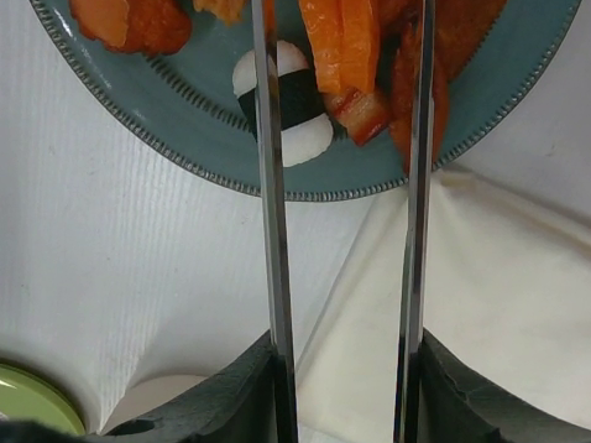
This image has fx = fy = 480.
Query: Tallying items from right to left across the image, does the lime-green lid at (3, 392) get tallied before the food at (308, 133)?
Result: No.
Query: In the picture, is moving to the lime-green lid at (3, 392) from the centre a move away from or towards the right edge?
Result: Away from.
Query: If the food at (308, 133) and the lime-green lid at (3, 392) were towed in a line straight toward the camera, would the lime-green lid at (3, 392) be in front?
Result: No.
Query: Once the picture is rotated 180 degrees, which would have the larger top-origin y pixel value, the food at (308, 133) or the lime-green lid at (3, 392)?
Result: The food.
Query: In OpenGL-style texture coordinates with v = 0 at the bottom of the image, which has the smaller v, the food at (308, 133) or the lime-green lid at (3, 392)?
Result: The lime-green lid.
